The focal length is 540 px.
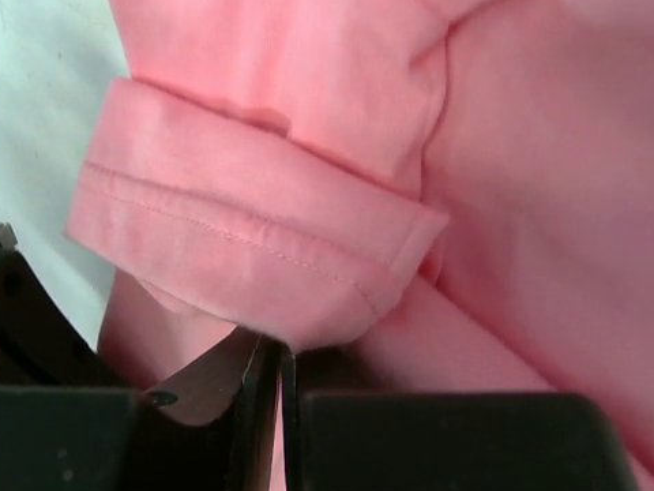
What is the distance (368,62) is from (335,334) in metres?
0.055

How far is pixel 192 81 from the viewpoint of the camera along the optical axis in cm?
12.8

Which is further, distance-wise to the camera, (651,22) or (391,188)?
(391,188)

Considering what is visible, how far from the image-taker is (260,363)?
0.092 m

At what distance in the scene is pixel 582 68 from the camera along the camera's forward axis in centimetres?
9.1

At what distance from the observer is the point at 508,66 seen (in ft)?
0.323

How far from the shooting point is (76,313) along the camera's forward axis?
0.866 ft

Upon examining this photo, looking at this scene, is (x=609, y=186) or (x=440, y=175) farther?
(x=440, y=175)

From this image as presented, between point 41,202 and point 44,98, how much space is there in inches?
2.19

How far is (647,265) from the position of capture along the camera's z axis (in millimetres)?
91

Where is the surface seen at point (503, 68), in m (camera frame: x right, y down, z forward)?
(0.033, -0.033, 0.099)

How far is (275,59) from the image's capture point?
0.378 ft

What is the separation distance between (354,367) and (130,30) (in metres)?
0.106

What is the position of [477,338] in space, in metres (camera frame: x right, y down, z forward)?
(0.031, 0.019, 0.111)

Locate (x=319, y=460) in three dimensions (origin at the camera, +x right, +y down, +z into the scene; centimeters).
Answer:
(0.0, 1.3, 3.3)

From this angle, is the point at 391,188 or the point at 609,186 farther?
the point at 391,188

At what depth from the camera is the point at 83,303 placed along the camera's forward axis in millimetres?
255

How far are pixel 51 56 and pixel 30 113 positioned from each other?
40 millimetres

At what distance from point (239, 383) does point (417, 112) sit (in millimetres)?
64

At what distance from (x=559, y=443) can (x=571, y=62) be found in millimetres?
77

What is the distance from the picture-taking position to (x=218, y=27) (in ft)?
0.399
